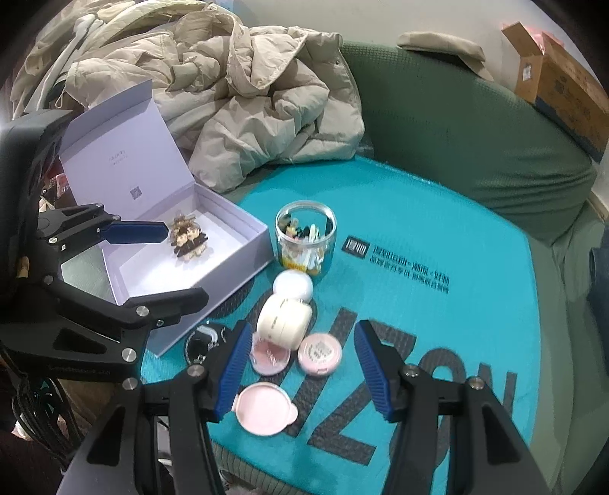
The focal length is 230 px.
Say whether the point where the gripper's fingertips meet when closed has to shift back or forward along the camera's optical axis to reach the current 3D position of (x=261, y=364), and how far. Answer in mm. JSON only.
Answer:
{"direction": "forward", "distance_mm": 113}

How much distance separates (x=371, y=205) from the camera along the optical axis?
422mm

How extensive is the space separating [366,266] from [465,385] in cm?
27.6

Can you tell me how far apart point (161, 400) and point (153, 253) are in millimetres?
365

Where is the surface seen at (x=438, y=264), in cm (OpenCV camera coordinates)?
(22.1, 0.2, 33.5)

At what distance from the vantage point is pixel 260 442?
0.19 meters

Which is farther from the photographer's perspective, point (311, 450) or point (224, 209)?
point (224, 209)

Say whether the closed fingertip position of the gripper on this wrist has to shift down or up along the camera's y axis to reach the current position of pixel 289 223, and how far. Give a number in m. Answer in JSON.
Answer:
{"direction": "up", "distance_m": 0.090}

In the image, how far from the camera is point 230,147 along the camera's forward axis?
0.41 m

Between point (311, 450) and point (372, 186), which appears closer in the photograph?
point (311, 450)

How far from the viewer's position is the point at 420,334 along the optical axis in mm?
266

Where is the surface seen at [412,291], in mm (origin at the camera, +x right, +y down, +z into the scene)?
(157, 40, 307)

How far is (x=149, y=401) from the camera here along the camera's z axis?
0.195ft

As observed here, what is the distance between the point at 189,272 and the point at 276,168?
12.32 inches

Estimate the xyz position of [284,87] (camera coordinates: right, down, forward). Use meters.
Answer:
(-0.039, -0.402, 0.423)

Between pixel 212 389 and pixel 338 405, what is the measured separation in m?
0.20

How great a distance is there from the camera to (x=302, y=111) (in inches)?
15.88

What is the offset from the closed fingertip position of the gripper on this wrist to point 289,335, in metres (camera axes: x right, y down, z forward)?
(-0.013, 0.034, 0.090)

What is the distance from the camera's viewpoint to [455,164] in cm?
45.4

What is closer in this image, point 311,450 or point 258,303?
point 311,450

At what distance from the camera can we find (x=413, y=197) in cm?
44.3

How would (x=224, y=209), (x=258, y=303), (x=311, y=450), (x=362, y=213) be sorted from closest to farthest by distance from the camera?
1. (x=311, y=450)
2. (x=258, y=303)
3. (x=224, y=209)
4. (x=362, y=213)

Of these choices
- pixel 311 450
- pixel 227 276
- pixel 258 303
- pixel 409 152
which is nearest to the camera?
pixel 311 450

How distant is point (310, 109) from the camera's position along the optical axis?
40.6 cm

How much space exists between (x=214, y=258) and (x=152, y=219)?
155 millimetres

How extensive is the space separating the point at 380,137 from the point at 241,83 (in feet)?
1.17

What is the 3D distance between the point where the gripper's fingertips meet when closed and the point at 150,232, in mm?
145
